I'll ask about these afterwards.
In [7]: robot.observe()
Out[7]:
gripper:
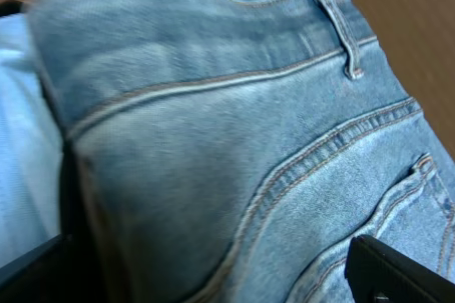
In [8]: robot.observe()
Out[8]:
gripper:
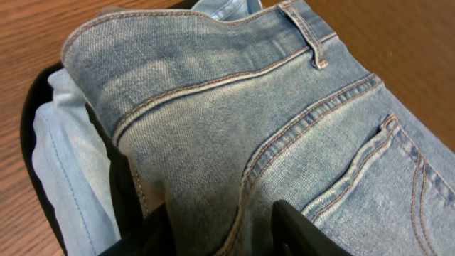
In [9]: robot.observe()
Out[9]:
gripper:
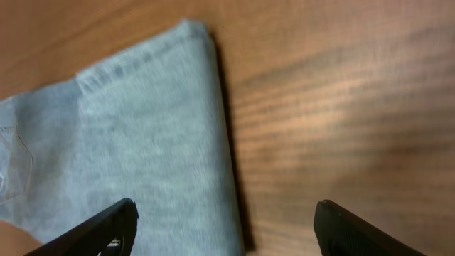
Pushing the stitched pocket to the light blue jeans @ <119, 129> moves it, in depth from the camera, closer
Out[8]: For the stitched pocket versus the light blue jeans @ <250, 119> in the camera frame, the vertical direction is down.
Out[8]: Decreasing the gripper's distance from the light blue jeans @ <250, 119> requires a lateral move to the right.
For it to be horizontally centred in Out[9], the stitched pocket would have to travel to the right.
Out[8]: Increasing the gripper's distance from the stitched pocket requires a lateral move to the left.
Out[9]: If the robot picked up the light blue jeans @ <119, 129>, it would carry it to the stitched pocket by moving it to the left in the frame.
